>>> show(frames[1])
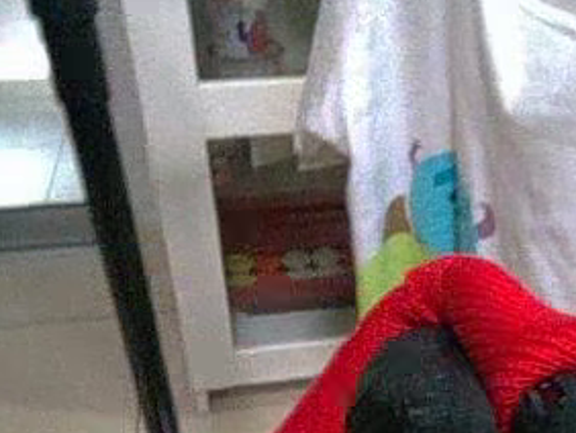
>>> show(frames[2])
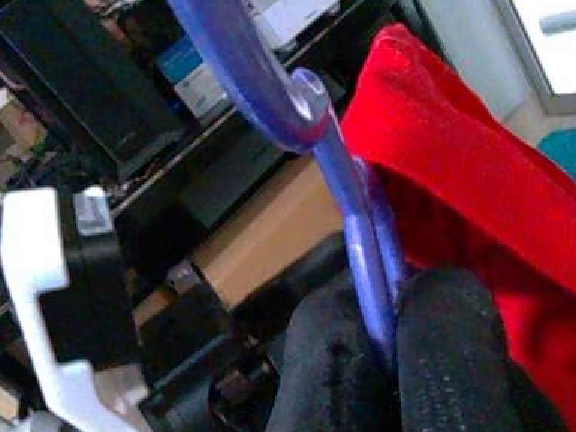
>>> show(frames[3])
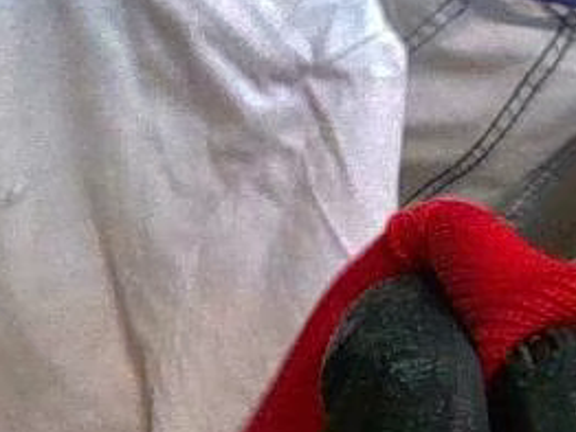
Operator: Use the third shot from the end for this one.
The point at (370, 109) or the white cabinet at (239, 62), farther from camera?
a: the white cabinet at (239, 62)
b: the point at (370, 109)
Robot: a
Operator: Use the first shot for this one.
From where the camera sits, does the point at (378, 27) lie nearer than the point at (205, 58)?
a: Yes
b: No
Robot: a
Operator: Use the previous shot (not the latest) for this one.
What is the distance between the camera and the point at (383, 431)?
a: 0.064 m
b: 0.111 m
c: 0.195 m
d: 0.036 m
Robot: a
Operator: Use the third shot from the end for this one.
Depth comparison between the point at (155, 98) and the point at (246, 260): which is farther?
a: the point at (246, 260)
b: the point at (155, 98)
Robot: a
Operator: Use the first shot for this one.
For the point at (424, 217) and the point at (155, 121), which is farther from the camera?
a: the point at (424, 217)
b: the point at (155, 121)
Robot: b
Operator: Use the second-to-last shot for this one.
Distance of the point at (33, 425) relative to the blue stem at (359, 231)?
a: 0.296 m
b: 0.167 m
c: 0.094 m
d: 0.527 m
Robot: b
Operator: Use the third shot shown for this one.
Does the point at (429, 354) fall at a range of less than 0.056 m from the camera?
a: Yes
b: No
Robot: b
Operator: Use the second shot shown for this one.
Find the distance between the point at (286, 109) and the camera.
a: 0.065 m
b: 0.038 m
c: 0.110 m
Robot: a
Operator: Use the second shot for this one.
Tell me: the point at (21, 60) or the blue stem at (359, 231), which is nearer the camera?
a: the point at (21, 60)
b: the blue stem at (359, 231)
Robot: b
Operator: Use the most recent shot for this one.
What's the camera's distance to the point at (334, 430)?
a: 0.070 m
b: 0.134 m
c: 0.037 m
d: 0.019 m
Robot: a
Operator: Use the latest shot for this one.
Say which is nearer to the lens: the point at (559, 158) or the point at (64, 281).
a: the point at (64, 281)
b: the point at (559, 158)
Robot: a
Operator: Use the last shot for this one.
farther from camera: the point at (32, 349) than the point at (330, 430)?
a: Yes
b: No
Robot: a
